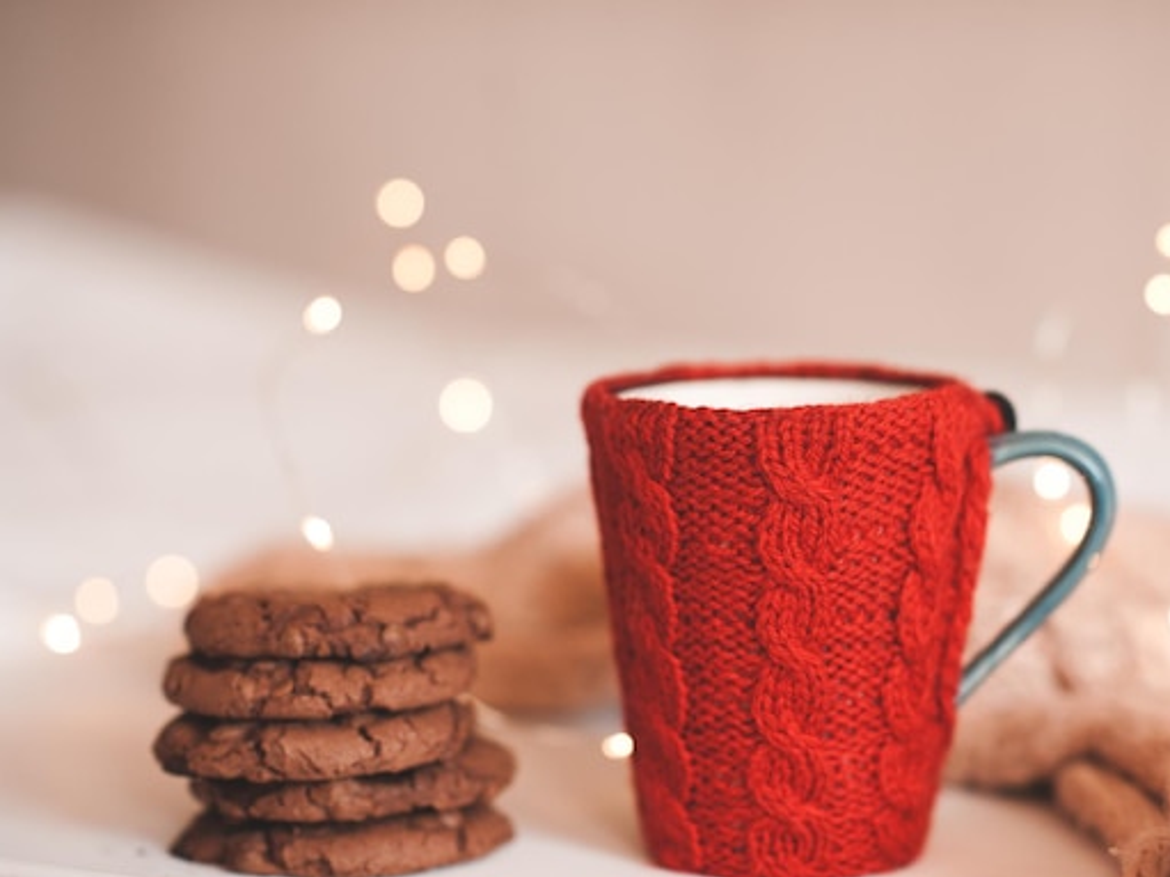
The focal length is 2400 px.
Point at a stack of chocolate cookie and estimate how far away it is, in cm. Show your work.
Location: (333, 731)
Edge pixels: (177, 717), (511, 754)
Apparent span = sqrt((511 - 177)**2 + (754 - 717)**2) = 336 px
True span ~ 7.2 cm
Distance from the camera = focal length * true span / apparent span = 2400 * 7.2 / 336 = 51.4 cm
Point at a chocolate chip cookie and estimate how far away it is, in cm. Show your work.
Location: (346, 843)
Edge pixels: (172, 850), (511, 836)
Apparent span = sqrt((511 - 172)**2 + (850 - 836)**2) = 339 px
True span ~ 7.4 cm
Distance from the camera = focal length * true span / apparent span = 2400 * 7.4 / 339 = 52.4 cm
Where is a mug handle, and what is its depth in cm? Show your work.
Location: (1074, 559)
Edge pixels: (962, 701), (1079, 440)
Apparent span = sqrt((1079 - 962)**2 + (701 - 440)**2) = 286 px
True span ~ 6.4 cm
Distance from the camera = focal length * true span / apparent span = 2400 * 6.4 / 286 = 53.7 cm
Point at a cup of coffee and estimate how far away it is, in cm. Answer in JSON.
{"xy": [802, 601], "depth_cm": 50.8}
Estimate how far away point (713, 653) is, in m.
0.515
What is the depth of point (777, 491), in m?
0.502
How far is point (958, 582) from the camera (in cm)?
52.7
